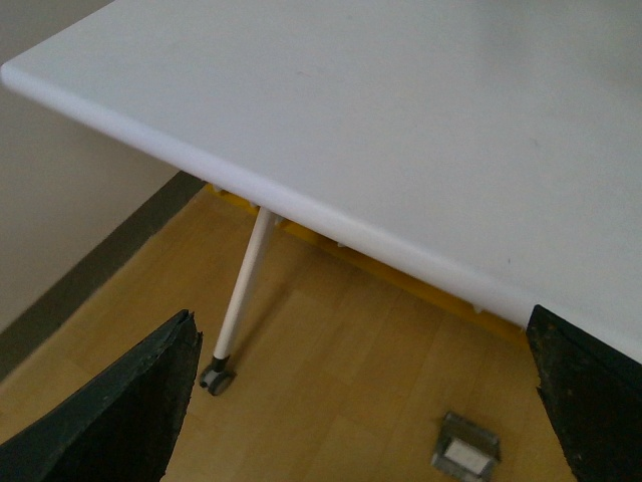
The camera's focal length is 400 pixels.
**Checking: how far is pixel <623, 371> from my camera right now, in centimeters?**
about 7 centimeters

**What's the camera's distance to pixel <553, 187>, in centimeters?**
about 25 centimeters

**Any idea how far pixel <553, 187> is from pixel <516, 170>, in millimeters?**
about 25 millimeters

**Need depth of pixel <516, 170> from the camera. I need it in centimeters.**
about 26 centimeters

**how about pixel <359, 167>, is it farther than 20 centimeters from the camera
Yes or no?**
yes

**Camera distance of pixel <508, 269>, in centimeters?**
about 22 centimeters

